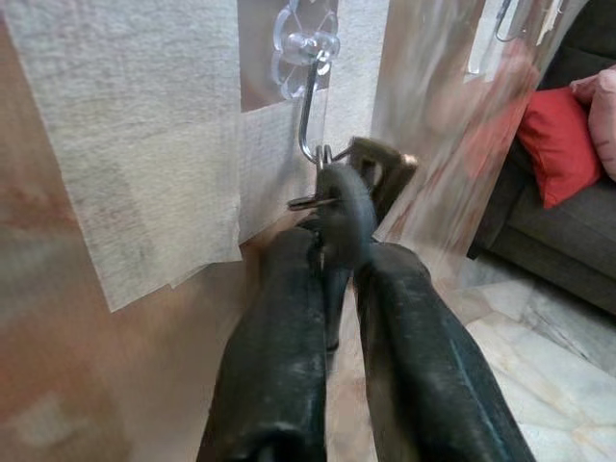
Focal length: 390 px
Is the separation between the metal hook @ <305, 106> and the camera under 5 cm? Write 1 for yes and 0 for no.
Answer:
0
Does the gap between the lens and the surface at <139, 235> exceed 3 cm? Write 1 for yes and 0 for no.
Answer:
1
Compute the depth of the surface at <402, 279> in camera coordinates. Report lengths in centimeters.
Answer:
7.4 cm.
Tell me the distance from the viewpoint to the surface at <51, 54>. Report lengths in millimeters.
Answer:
53 mm.
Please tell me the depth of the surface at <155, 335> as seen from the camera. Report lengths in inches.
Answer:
3.5 in.
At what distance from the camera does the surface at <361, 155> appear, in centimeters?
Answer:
9.7 cm.
